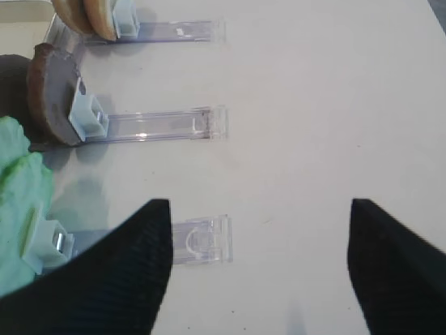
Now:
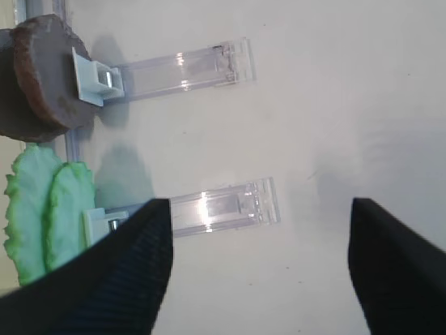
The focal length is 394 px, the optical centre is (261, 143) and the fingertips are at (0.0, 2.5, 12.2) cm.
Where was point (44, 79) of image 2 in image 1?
[48, 82]
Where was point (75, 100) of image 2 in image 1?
[64, 117]
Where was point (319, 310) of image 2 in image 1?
out of view
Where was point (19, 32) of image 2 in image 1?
[45, 44]
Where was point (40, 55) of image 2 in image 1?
[53, 67]
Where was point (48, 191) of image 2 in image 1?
[13, 161]
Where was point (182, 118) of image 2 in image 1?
[154, 161]
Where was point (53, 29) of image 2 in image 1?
[68, 61]
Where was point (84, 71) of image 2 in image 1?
[80, 101]
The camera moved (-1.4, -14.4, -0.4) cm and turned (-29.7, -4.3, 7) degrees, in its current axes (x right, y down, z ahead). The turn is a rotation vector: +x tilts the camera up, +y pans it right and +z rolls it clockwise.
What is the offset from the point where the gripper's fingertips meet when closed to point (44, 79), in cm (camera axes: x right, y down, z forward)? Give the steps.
In image 1: (48, 82)
Lens distortion: small
With the camera's turn undone = (48, 82) rotated by (29.7, 4.3, -7) degrees = (21, -127)
Shift in y = -127 - 79 = -206 px
Pixels from centre = -127 - 143 = -270 px
Depth = (focal length × move down - pixels from centre × move ahead) / shift = (394 × (-14.4) - (-270) × (-0.4)) / (-206) = (-5673.6 - 108) / (-206) = -5781.6 / (-206) = 28.1 cm
Right of the camera ≈ -15.3 cm
Down from the camera ≈ -4.5 cm
From the fingertips = (right, down, depth) - fingertips = (-15.3, -4.5, 28.1) - (0.0, 2.5, 12.2) = (-15.3, -7.0, 15.9) cm
If I closed now, would that point be between the fingertips? no
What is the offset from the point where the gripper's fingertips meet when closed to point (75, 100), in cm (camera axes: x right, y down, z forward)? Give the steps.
In image 1: (64, 117)
Lens distortion: small
With the camera's turn undone = (64, 117) rotated by (29.7, 4.3, -7) degrees = (55, -82)
Shift in y = -82 - 100 = -182 px
Pixels from centre = -82 - 143 = -225 px
Depth = (focal length × move down - pixels from centre × move ahead) / shift = (394 × (-14.4) - (-225) × (-0.4)) / (-182) = (-5673.6 - 90) / (-182) = -5763.6 / (-182) = 31.7 cm
Right of the camera ≈ -14.7 cm
Down from the camera ≈ -3.4 cm
From the fingertips = (right, down, depth) - fingertips = (-14.7, -3.4, 31.7) - (0.0, 2.5, 12.2) = (-14.7, -5.9, 19.5) cm
If I closed now, would that point be between the fingertips? no
